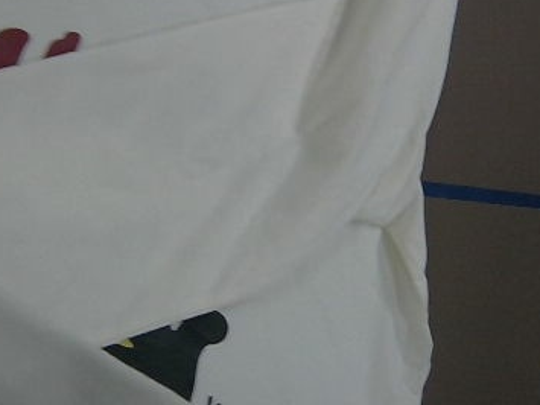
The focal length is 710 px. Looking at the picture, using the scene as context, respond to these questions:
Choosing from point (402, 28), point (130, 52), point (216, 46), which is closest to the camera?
point (130, 52)

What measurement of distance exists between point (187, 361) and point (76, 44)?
0.548ft

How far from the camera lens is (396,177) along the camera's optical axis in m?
0.413

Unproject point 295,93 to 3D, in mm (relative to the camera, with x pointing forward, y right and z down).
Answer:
(380, 14, -59)

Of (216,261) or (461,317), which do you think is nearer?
(216,261)

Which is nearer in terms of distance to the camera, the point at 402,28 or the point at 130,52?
the point at 130,52

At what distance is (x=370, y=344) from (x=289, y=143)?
0.137 m

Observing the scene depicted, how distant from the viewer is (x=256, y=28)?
362mm

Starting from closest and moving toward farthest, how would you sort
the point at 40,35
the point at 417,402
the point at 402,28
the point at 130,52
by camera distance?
the point at 40,35 → the point at 130,52 → the point at 402,28 → the point at 417,402

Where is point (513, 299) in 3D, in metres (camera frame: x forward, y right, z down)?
(0.513, 0.172, 0.068)

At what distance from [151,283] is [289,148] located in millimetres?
103

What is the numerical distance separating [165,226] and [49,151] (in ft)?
0.223

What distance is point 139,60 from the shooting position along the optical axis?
329 millimetres

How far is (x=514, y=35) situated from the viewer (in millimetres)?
478

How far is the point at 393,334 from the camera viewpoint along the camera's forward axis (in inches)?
17.39

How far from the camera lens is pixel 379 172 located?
1.325 feet

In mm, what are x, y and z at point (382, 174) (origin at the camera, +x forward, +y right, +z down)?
(406, 64, -16)

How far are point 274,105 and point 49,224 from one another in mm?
132

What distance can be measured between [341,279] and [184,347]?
10.2 centimetres

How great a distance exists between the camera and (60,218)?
31.9 centimetres

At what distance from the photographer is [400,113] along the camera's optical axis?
406mm

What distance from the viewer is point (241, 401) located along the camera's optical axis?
0.389 metres

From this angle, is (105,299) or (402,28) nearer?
(105,299)
